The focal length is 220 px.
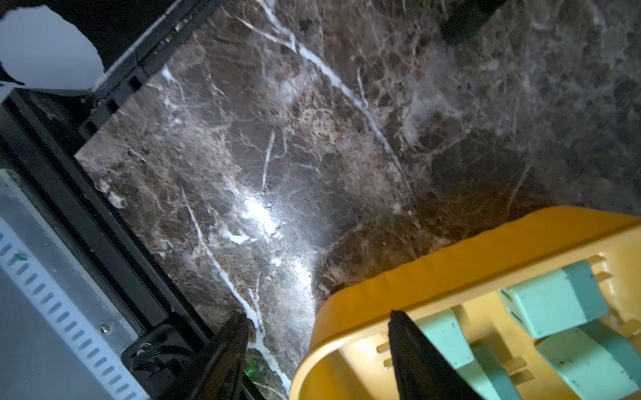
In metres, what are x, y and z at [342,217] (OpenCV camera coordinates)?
(0.020, 0.016, 0.174)

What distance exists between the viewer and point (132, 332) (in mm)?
205

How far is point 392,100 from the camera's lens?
0.515 feet

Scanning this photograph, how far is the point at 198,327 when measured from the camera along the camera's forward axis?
0.665 ft

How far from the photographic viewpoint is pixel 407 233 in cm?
17.2

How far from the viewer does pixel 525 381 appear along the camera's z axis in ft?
0.60

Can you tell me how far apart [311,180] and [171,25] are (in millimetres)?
146

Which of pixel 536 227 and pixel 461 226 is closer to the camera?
pixel 536 227

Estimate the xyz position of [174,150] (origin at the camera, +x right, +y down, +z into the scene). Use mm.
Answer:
(-112, -34, 177)

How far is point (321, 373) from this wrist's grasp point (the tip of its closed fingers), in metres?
0.10

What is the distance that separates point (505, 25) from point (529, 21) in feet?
0.05

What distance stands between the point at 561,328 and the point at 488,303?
3.9 cm

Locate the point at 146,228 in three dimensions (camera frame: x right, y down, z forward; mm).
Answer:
(-145, 26, 191)

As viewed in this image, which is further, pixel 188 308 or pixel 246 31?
pixel 188 308

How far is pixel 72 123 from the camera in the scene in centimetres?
18.2

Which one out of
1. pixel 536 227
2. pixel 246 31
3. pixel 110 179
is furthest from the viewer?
pixel 110 179

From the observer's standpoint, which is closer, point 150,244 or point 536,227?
point 536,227

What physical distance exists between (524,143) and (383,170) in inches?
3.80

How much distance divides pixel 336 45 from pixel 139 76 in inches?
5.89

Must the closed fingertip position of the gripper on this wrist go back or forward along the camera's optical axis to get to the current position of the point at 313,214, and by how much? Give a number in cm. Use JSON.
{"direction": "forward", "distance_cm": 8.1}

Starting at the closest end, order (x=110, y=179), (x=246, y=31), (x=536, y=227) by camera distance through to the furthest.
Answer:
(x=536, y=227) < (x=246, y=31) < (x=110, y=179)

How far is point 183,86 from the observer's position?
0.552 ft

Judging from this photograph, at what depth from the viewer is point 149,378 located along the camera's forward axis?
190 millimetres

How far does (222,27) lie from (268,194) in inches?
4.57

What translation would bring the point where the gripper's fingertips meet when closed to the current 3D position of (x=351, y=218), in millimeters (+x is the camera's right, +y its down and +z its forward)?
(27, -34, 79)

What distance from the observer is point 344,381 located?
0.19 metres

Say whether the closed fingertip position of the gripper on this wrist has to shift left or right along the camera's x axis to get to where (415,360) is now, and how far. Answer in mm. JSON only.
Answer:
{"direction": "right", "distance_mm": 32}
